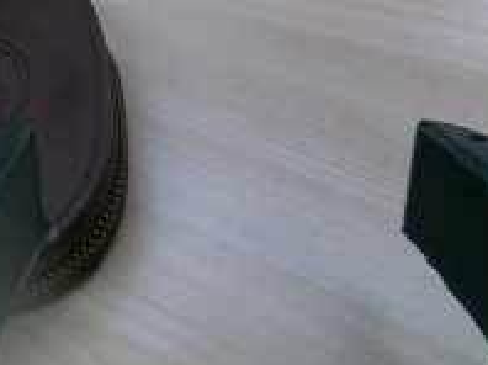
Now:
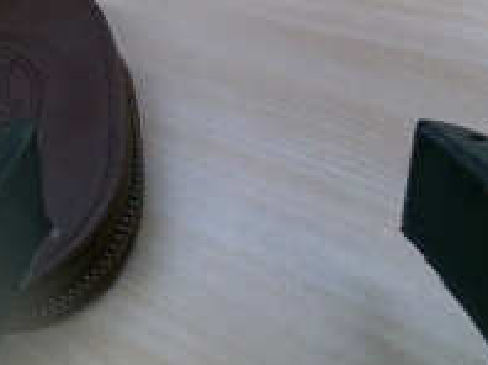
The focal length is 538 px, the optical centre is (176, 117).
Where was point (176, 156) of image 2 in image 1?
[160, 147]
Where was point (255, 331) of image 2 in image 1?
[234, 319]
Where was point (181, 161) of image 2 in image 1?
[165, 152]
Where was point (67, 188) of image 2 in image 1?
[52, 174]
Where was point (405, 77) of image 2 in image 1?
[386, 76]
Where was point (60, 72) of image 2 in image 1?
[47, 61]
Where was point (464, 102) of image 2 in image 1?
[443, 101]
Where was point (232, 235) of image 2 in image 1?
[214, 225]
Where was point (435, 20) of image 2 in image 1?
[416, 22]
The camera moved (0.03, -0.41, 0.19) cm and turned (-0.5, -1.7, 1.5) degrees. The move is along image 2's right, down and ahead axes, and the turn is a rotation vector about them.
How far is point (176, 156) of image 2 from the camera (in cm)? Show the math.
Match in image 1: (160, 147)
Lens distortion: small
Corrected for the turn = (160, 147) rotated by (0.5, 1.7, -1.5) degrees = (177, 142)
Shift in y = 142 - 156 = -14 px
Pixels from centre = 142 - 117 = 25 px
Depth = (focal length * move down - pixels from centre * move ahead) / shift = (538 * (-0.41) - 25 * 0.19) / (-14) = (-220.58 - 4.75) / (-14) = -225.33 / (-14) = 16.1 cm
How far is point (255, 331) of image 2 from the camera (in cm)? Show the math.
Match in image 1: (234, 319)
Lens distortion: small
Corrected for the turn = (234, 319) rotated by (0.5, 1.7, -1.5) degrees = (255, 313)
Shift in y = 313 - 331 = -18 px
Pixels from centre = 313 - 117 = 196 px
Depth = (focal length * move down - pixels from centre * move ahead) / shift = (538 * (-0.41) - 196 * 0.19) / (-18) = (-220.58 - 37.24) / (-18) = -257.82 / (-18) = 14.3 cm
